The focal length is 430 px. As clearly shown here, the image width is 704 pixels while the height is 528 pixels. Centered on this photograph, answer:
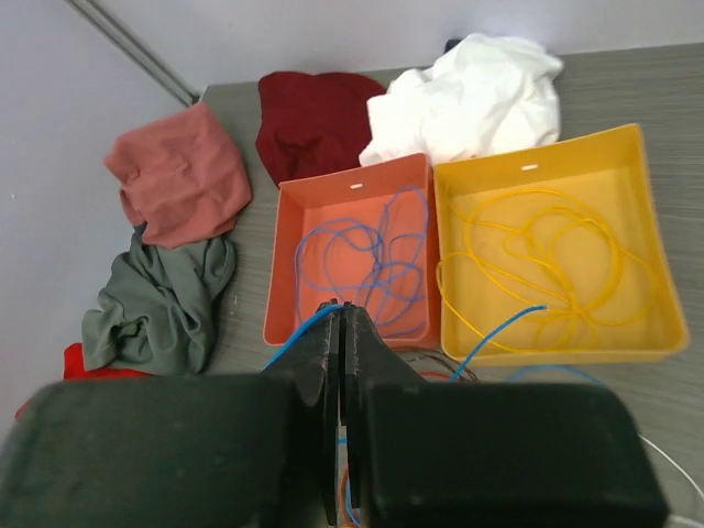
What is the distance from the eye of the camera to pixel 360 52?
593 mm

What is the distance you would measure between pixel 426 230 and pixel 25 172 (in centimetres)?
57.7

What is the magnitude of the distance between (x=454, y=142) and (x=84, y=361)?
539mm

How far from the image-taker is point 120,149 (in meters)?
0.56

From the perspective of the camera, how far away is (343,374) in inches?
3.47

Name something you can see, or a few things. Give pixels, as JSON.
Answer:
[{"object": "blue cable", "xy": [498, 329]}]

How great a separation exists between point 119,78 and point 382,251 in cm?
54.5

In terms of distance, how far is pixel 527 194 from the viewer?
1.499 ft

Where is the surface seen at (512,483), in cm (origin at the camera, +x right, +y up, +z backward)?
(1.1, -1.5, -2.9)

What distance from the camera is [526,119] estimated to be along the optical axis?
17.43 inches

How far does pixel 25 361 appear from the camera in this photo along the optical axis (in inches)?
25.27

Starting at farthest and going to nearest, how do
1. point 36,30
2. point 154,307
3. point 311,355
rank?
1. point 36,30
2. point 154,307
3. point 311,355

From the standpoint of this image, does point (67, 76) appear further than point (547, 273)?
Yes

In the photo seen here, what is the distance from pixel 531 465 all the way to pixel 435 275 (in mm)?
399

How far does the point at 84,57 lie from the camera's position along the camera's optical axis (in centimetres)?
64.9

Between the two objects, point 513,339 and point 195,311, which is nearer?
point 513,339

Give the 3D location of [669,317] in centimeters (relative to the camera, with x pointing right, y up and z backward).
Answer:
(24.9, -4.2, -33.6)

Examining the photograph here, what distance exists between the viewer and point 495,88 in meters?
0.45
